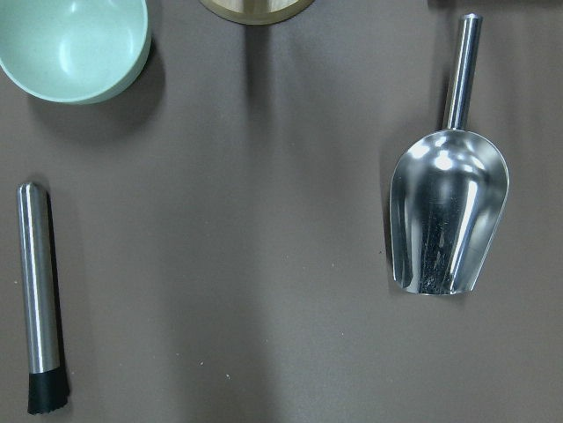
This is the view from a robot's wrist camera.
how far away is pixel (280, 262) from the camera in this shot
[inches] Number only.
14.9
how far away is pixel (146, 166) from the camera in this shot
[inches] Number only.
15.2
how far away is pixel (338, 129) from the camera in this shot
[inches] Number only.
15.0
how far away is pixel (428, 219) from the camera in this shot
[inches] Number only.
13.7
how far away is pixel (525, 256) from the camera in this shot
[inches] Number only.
14.6
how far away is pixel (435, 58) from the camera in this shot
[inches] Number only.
15.0
